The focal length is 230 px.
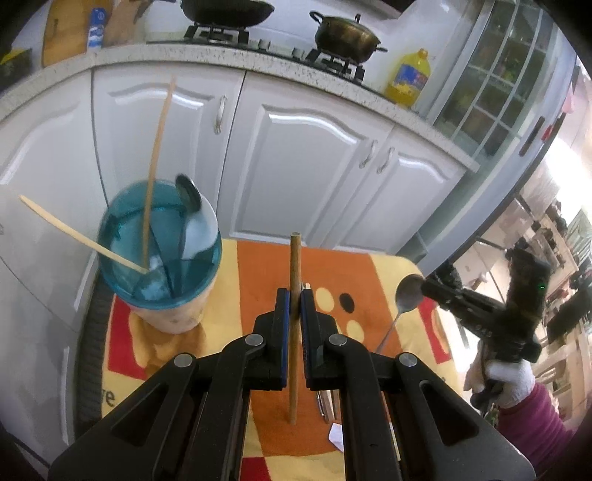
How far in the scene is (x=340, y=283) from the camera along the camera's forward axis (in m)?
0.379

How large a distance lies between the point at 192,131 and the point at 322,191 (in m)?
0.454

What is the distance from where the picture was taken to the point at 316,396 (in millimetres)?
243

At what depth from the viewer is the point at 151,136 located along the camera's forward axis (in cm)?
50.6

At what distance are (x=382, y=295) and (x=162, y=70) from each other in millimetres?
710

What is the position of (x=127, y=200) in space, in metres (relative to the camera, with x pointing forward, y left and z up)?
(0.178, 0.162, 0.042)

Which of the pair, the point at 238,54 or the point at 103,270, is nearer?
the point at 103,270

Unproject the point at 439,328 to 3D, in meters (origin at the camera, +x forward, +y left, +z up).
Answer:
(0.384, -0.310, -0.180)

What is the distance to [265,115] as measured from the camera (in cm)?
52.8

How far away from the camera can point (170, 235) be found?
0.739 ft

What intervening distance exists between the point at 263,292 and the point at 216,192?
49.7cm

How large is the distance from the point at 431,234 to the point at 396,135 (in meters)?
0.592

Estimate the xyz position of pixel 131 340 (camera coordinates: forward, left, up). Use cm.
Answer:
(21.0, 19.7, -11.9)

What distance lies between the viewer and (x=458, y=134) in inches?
31.17

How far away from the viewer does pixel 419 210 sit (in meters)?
0.882

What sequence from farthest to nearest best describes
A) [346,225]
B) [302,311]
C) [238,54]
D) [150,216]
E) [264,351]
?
[346,225] → [238,54] → [150,216] → [302,311] → [264,351]

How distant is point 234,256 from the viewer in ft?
1.129

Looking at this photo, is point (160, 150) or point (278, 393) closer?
point (278, 393)

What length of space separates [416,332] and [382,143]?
54.4cm

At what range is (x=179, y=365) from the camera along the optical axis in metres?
0.063

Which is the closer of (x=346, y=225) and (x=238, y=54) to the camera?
(x=238, y=54)

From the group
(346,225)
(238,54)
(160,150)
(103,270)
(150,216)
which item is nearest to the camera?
(103,270)

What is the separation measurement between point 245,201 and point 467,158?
85.7 centimetres
